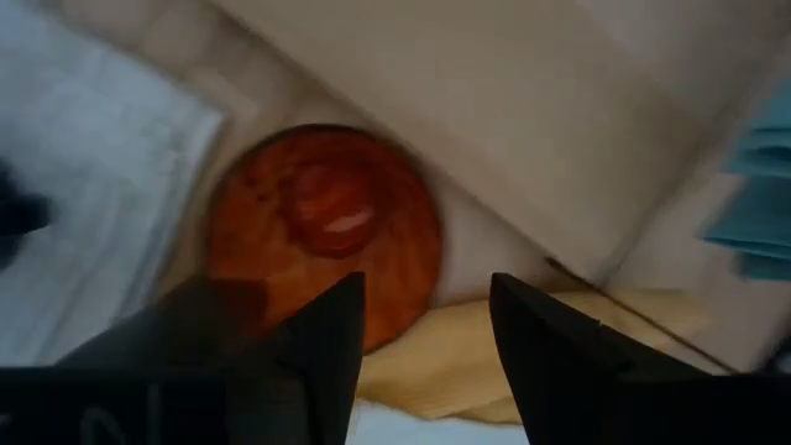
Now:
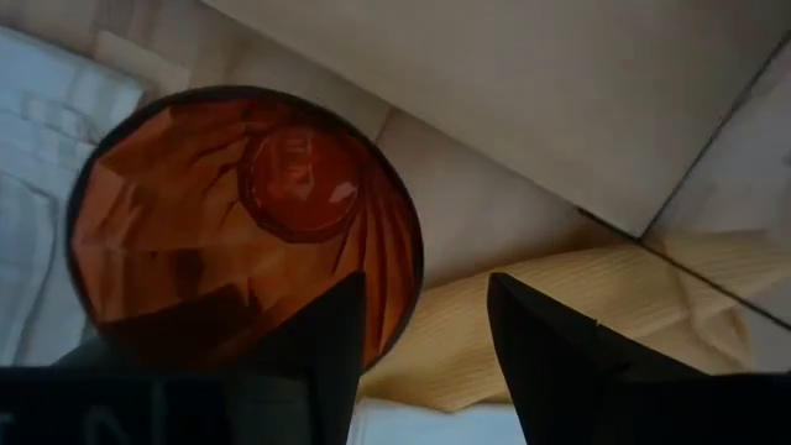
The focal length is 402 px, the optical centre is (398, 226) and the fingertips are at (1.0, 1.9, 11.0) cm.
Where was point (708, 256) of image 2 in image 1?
[648, 303]
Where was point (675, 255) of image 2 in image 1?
[624, 301]
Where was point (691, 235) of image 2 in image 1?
[635, 289]
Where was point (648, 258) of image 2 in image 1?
[603, 302]
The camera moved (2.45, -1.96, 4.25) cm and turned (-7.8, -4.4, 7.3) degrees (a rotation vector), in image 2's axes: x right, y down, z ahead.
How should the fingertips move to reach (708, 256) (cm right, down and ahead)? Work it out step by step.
In image 1: (648, 303)
Lens distortion: small
Without the rotation = (648, 303) rotated by (7.8, 4.4, -7.3) degrees = (694, 215)
Shift in y = 215 - 256 = -41 px
Pixels from centre = 215 - 226 = -11 px
Depth = (focal length * move down - pixels from centre * move ahead) / shift = (402 * (-1.96) - (-11) * 4.25) / (-41) = (-787.92 - (-46.75)) / (-41) = -741.17 / (-41) = 18.1 cm
Right of the camera: about 14.2 cm
Down from the camera: about 1.4 cm
From the fingertips = (right, down, depth) - fingertips = (14.2, 1.4, 18.1) - (1.0, 1.9, 11.0) = (13.2, -0.5, 7.1) cm
Would the fingertips close on that exact spot? no
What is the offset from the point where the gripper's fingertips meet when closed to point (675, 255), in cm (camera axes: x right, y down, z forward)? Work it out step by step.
In image 1: (624, 301)
Lens distortion: small
Without the rotation = (624, 301) rotated by (7.8, 4.4, -7.3) degrees = (668, 216)
Shift in y = 216 - 255 = -39 px
Pixels from centre = 216 - 226 = -10 px
Depth = (focal length * move down - pixels from centre * move ahead) / shift = (402 * (-1.96) - (-10) * 4.25) / (-39) = (-787.92 - (-42.5)) / (-39) = -745.42 / (-39) = 19.1 cm
Right of the camera: about 13.4 cm
Down from the camera: about 1.4 cm
From the fingertips = (right, down, depth) - fingertips = (13.4, 1.4, 19.1) - (1.0, 1.9, 11.0) = (12.4, -0.5, 8.1) cm
Would the fingertips close on that exact spot? no
